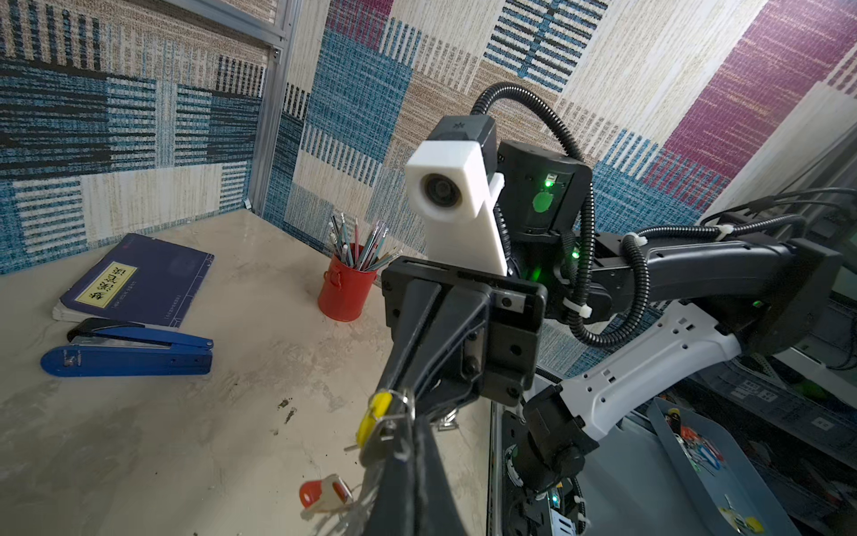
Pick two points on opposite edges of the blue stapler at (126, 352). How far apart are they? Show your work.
Real size ≈ 6.3 cm
Edge pixels: (126, 322), (127, 375)
Size in the image = sqrt((127 - 126)^2 + (375 - 322)^2) = 53 px
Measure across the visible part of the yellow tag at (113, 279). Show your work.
Real size ≈ 7.8 cm
Edge pixels: (89, 304), (127, 265)
Size in the image = sqrt((127 - 89)^2 + (304 - 265)^2) = 54 px
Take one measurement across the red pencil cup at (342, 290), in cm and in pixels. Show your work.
Real size ≈ 8.4 cm
Edge pixels: (323, 283), (366, 299)
Size in the image = sqrt((366 - 323)^2 + (299 - 283)^2) = 46 px
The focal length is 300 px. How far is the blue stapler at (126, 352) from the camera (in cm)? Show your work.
Distance from the camera = focal length * real size / size in the image = 300 * 6.3 / 53 = 35.7 cm
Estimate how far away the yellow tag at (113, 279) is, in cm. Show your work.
Distance from the camera = focal length * real size / size in the image = 300 * 7.8 / 54 = 43.3 cm
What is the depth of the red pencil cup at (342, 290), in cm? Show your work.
Distance from the camera = focal length * real size / size in the image = 300 * 8.4 / 46 = 54.8 cm
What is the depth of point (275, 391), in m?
0.42
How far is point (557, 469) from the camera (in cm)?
40.3
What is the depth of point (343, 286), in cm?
55.3
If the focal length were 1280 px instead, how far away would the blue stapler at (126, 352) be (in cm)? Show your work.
Distance from the camera = focal length * real size / size in the image = 1280 * 6.3 / 53 = 152.2 cm
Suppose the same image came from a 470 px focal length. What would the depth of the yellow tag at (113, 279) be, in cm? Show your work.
Distance from the camera = focal length * real size / size in the image = 470 * 7.8 / 54 = 67.9 cm
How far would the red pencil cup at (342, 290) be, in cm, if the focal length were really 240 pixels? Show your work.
Distance from the camera = focal length * real size / size in the image = 240 * 8.4 / 46 = 43.8 cm
